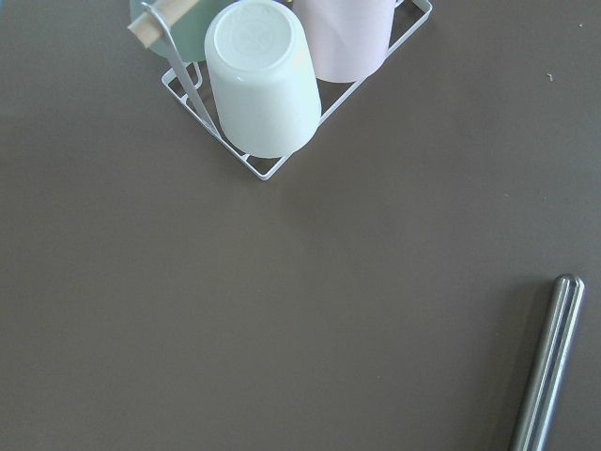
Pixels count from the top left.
Q: Quick one: depth of the spot at pixel (315, 246), in cm? Leave out the unit.
A: 39.4
Q: Quick one: depth of the spot at pixel (410, 284), in cm? Leave out the unit.
A: 39.0
Q: Quick one: depth of the spot at pixel (576, 318), in cm? Leave out the unit.
A: 37.3
Q: Quick one: depth of the spot at pixel (235, 74), in cm? Leave out the unit.
A: 24.2
Q: Quick one: depth of the spot at pixel (55, 252), in cm? Leave out the unit.
A: 39.3
Q: Quick one: depth of the spot at pixel (437, 322), in cm? Leave out the unit.
A: 38.6
